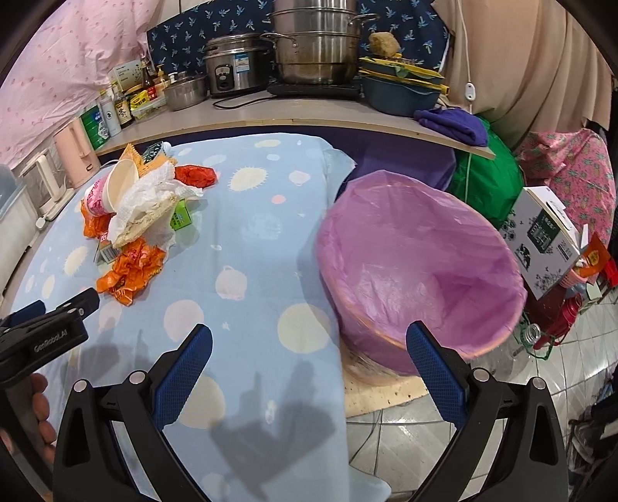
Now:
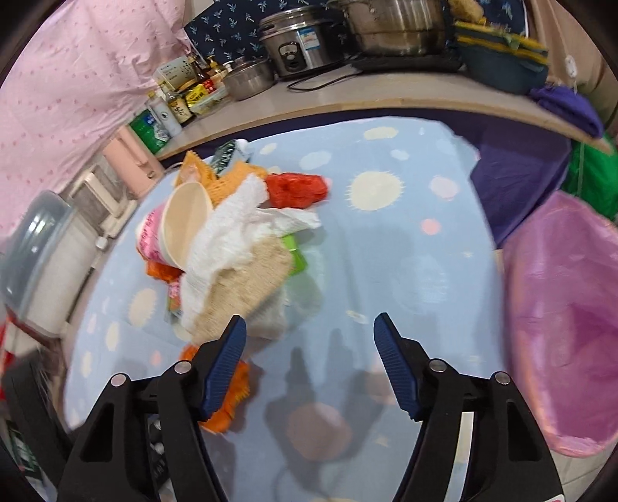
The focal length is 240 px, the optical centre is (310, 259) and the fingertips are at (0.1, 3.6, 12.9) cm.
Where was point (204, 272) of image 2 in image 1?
[129, 207]
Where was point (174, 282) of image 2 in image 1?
[104, 232]
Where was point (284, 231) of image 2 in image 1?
[179, 194]
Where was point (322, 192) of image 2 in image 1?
[211, 179]
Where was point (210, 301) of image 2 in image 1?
[128, 228]
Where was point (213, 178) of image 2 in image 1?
[142, 164]
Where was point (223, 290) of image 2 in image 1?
[136, 224]
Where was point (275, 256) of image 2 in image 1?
[171, 206]
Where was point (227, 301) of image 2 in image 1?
[137, 229]
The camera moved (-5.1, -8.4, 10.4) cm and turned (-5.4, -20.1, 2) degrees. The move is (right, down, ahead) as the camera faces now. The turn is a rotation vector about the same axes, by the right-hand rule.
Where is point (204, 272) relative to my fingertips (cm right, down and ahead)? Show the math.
In image 1: (129, 207)
Lens distortion: too large to triangulate
Depth by eye ≈ 16.4 cm
Right of the camera ≈ -7.8 cm
Down from the camera ≈ 0.9 cm
From the fingertips = (right, down, depth) - fingertips = (-7.8, 0.9, 16.4) - (0.1, 3.6, 12.9) = (-7.9, -2.7, 3.5) cm
Between the fingers? no
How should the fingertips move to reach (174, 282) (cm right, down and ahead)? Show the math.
In image 1: (104, 232)
Lens distortion: too large to triangulate
Depth by eye ≈ 23.0 cm
Right of the camera ≈ -14.9 cm
Down from the camera ≈ 2.5 cm
From the fingertips = (right, down, depth) - fingertips = (-14.9, 2.5, 23.0) - (0.1, 3.6, 12.9) = (-15.0, -1.1, 10.1) cm
Between the fingers? no
